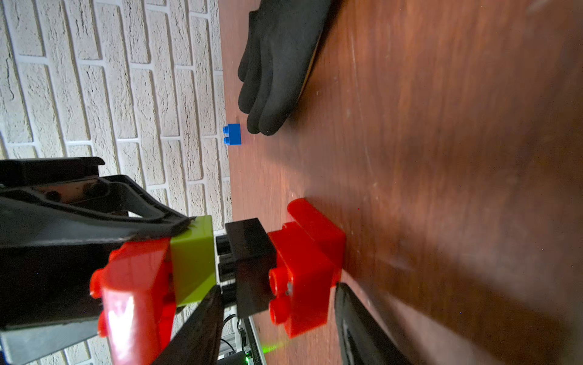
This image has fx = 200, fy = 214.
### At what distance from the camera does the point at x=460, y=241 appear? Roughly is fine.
approx. 6 cm

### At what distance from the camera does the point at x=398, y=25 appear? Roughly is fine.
approx. 7 cm

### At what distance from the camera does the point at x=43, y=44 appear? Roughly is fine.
approx. 40 cm

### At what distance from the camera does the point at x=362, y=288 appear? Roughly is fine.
approx. 10 cm

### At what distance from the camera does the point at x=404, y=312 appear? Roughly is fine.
approx. 8 cm

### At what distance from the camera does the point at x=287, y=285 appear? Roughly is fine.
approx. 9 cm

